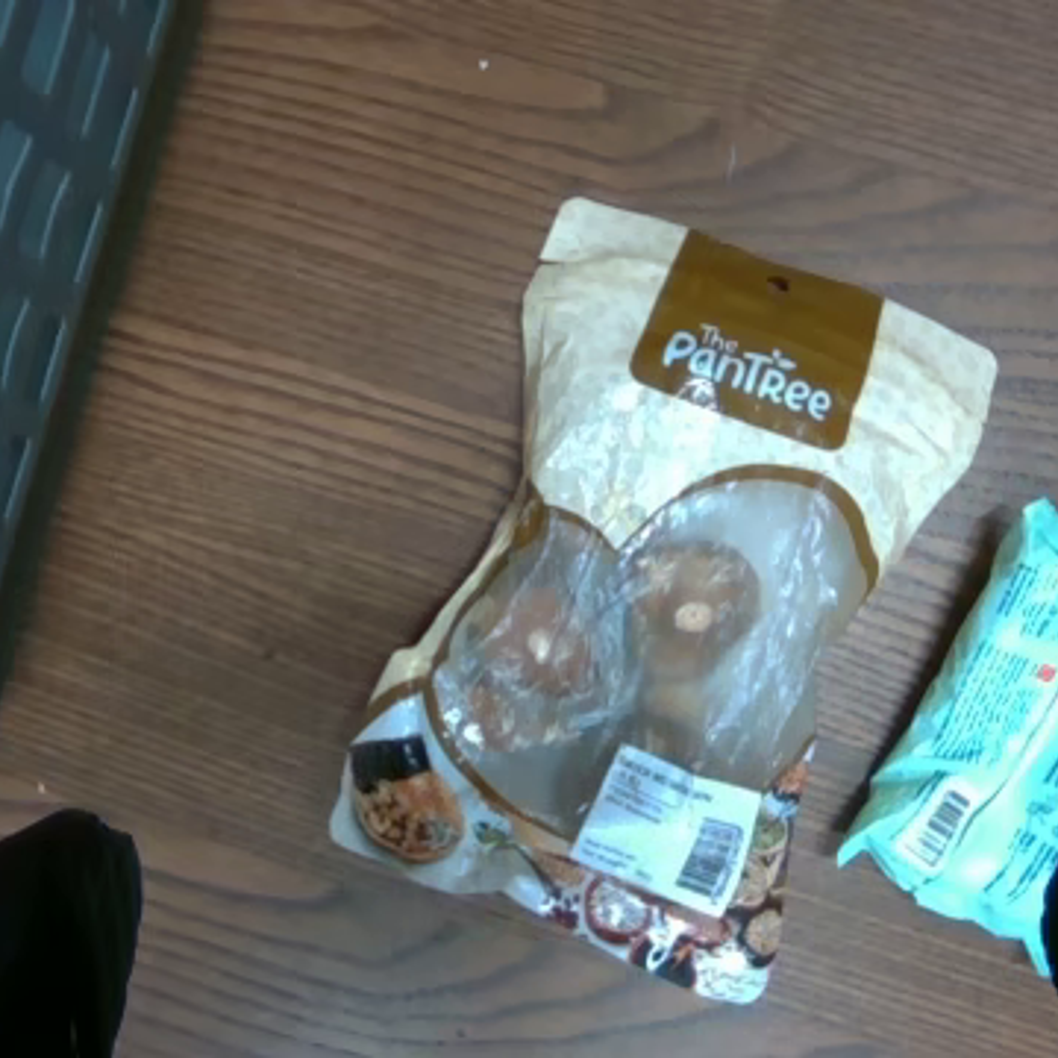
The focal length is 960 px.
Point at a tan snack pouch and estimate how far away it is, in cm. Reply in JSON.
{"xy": [574, 765], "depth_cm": 28.3}
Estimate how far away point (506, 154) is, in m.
0.326
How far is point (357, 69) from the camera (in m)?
0.329
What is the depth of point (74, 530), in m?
0.321
